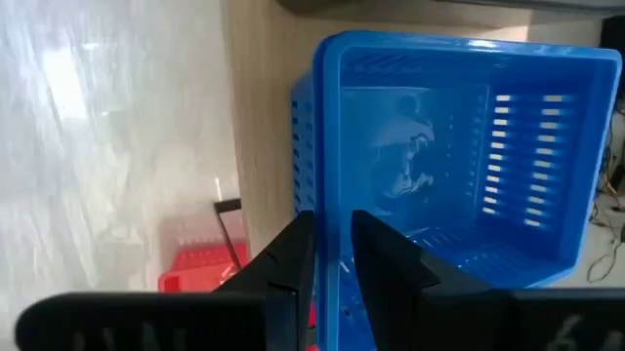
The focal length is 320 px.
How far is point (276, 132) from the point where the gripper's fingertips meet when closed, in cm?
7.5

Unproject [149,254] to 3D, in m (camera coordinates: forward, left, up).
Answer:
(0.292, 0.150, -0.074)

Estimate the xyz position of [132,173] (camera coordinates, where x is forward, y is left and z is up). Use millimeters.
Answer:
(272, 154, 2)

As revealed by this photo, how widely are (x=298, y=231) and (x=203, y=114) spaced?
231 mm

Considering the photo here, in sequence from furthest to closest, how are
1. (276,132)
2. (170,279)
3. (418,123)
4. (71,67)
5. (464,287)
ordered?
1. (170,279)
2. (71,67)
3. (418,123)
4. (276,132)
5. (464,287)

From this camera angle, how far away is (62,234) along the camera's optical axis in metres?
0.259

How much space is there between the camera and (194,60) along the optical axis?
27.4cm

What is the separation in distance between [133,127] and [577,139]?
0.311 meters

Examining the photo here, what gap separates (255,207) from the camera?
0.170 metres

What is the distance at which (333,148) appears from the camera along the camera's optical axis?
9.9 centimetres

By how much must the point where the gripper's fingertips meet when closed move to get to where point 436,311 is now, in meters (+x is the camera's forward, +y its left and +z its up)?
(-0.053, -0.011, -0.006)

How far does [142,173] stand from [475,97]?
0.268m

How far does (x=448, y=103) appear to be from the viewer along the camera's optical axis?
0.201 metres

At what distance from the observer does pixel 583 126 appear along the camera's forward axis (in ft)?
0.557

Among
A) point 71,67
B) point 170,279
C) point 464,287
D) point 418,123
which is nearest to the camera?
point 464,287

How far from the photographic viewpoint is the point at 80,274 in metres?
0.272

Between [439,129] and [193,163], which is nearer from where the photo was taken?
[439,129]

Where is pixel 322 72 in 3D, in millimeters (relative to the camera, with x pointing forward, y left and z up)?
(93, -3, 30)

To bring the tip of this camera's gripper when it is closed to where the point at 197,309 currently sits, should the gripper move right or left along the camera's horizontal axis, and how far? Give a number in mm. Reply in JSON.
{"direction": "left", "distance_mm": 23}

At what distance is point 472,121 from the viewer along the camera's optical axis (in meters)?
0.211

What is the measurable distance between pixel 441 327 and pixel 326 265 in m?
0.051

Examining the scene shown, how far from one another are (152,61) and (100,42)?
0.038 metres

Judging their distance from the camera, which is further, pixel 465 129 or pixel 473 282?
pixel 465 129

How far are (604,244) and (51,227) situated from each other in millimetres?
3510

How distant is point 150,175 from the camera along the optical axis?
27.8 centimetres

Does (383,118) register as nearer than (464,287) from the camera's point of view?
No

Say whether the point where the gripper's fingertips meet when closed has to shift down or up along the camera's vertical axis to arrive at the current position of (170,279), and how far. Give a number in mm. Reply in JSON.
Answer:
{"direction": "down", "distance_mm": 74}
